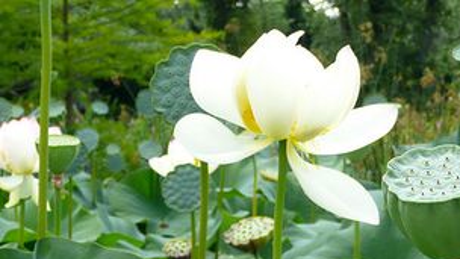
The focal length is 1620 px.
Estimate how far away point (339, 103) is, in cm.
130.0
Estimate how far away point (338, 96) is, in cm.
129.6
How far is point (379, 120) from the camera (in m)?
1.342
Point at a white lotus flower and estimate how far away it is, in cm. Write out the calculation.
Position in the image: (286, 114)
Edges: (191, 70), (360, 147)
Size in pixels = √((360 - 191)² + (147 - 70)²) = 186 px
True size ≈ 14.9 cm
Depth = focal length · true size / size in pixels = 1620 · 14.9 / 186 = 129.8 cm
